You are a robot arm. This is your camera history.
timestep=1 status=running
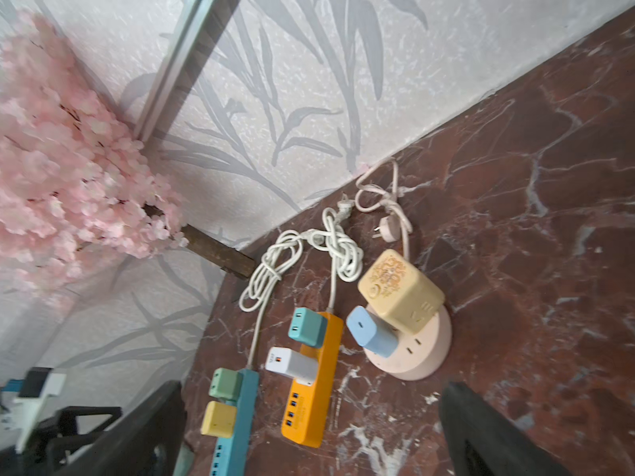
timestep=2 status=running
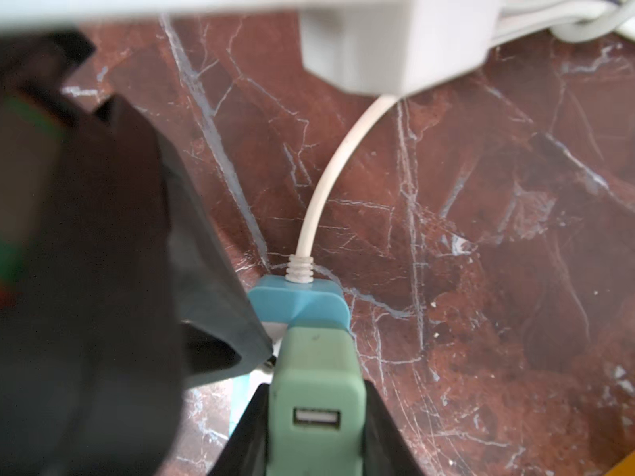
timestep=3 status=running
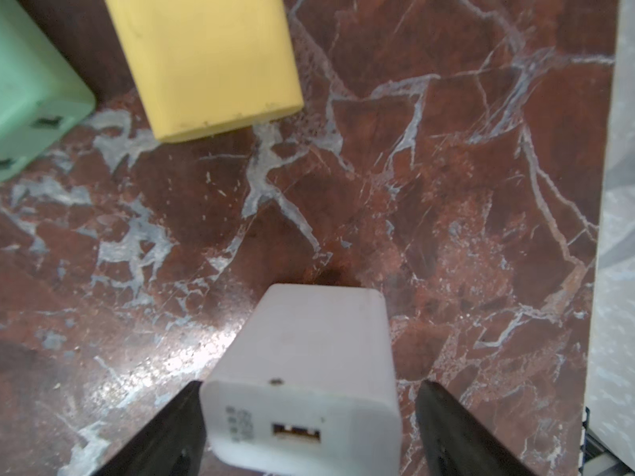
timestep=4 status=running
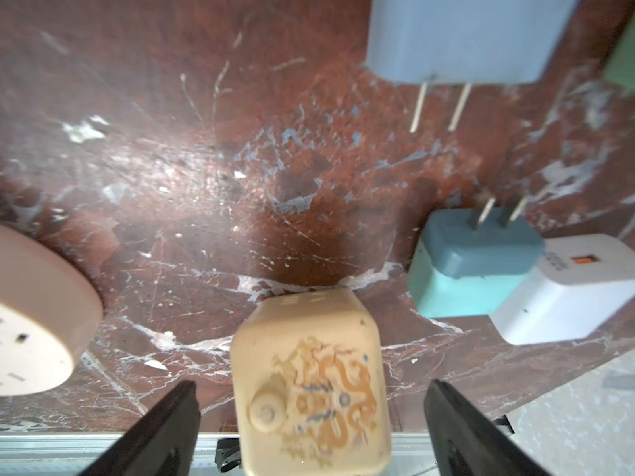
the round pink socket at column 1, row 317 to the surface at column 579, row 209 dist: 25 centimeters
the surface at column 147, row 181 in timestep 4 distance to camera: 10 centimeters
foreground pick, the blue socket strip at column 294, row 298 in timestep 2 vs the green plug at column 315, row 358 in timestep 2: The green plug
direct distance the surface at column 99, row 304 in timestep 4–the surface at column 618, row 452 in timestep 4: 51 centimeters
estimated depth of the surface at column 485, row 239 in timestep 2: 15 centimeters
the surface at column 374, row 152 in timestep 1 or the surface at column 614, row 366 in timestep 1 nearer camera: The surface at column 614, row 366 in timestep 1
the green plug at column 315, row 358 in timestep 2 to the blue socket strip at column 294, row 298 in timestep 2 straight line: 4 centimeters
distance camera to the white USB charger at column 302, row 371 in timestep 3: 7 centimeters
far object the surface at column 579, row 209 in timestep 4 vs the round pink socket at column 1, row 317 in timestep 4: The surface at column 579, row 209 in timestep 4
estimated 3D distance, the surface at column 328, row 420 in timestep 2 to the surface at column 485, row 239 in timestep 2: 12 centimeters
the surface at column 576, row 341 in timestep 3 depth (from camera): 17 centimeters
